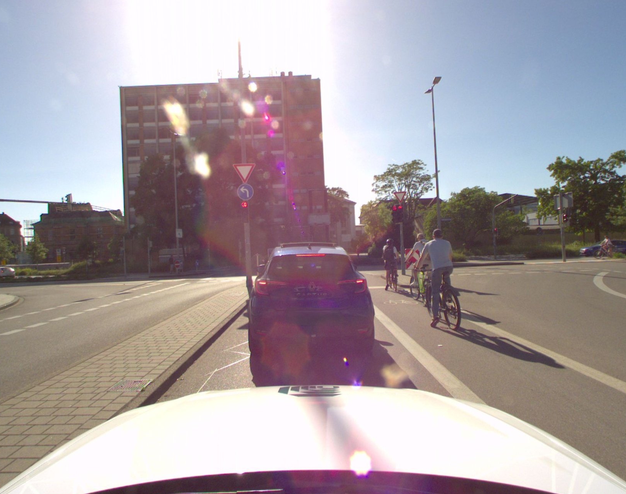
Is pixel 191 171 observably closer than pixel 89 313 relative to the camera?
No

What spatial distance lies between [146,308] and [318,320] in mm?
6909

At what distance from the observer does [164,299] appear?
12.1 meters

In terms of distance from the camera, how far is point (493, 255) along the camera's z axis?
143ft

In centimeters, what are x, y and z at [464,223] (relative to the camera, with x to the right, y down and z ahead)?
(1750, -274, 4395)

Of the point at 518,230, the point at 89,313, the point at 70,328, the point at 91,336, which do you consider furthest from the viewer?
the point at 518,230

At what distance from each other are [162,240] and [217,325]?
1990 inches

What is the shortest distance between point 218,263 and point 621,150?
169 feet

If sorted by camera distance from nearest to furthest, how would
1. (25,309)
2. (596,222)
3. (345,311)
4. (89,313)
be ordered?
(345,311)
(89,313)
(25,309)
(596,222)

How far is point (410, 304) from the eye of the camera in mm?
9518

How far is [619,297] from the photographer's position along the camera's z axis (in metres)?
9.97

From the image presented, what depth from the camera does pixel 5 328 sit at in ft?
27.1

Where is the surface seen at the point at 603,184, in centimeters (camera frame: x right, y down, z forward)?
(3265, -697, 4297)

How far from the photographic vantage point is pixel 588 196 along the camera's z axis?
43.9 metres

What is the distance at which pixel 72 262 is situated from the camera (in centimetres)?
7306

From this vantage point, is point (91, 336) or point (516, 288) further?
point (516, 288)

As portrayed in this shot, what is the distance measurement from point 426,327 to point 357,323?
2505 mm

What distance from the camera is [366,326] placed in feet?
16.7

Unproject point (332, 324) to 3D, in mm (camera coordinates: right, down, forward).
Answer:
(240, 1018, 4979)

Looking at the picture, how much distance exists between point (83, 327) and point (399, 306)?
7107mm

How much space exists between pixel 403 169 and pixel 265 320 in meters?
68.9

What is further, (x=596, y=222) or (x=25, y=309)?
(x=596, y=222)

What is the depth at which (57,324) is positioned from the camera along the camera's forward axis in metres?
8.39
